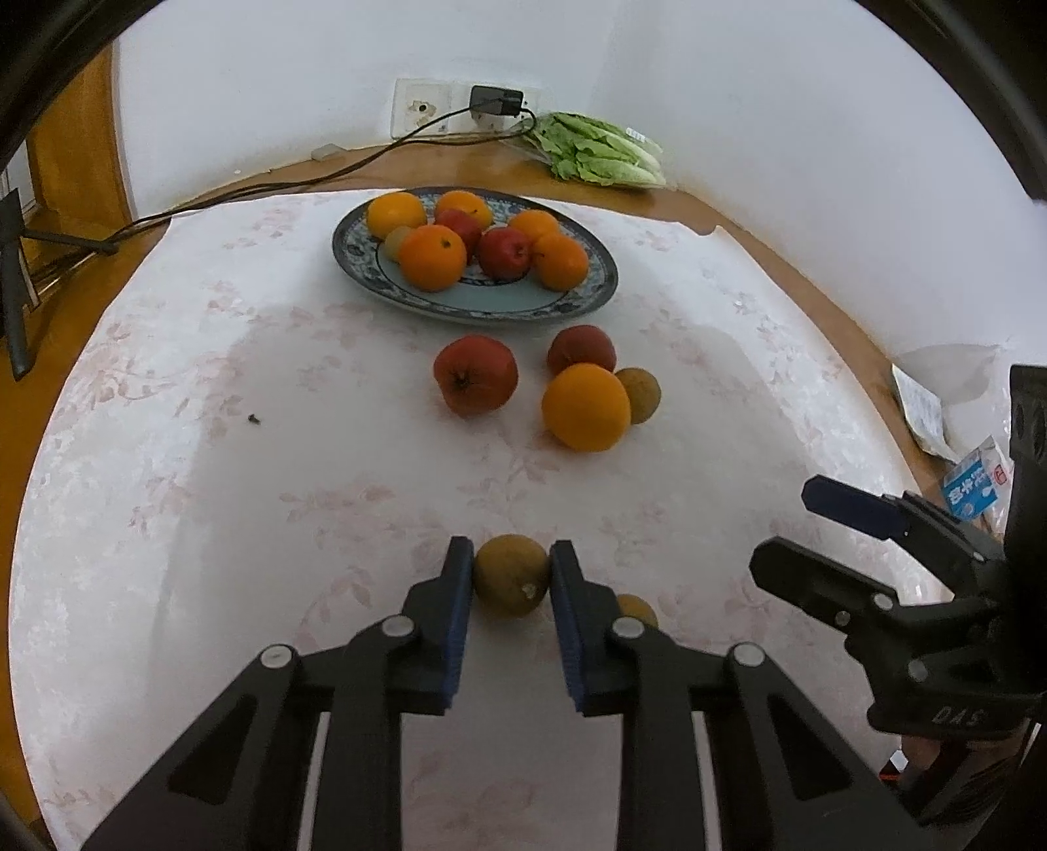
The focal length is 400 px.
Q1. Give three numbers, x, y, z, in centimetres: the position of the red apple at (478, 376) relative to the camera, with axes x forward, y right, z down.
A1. 14.4, -1.1, -2.5

